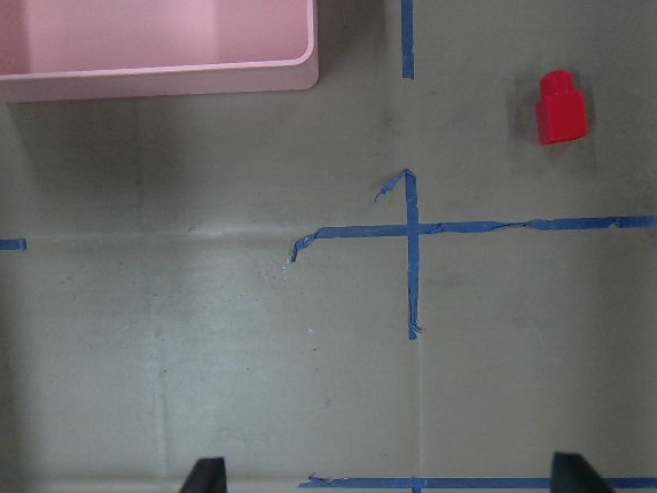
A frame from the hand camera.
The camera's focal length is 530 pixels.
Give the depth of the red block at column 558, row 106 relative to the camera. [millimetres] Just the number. 439
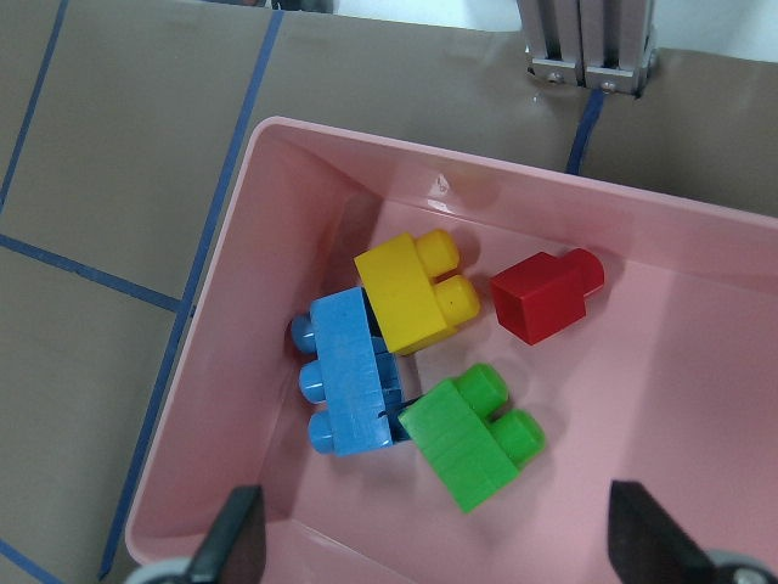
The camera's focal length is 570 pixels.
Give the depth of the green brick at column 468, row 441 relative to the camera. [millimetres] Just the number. 303
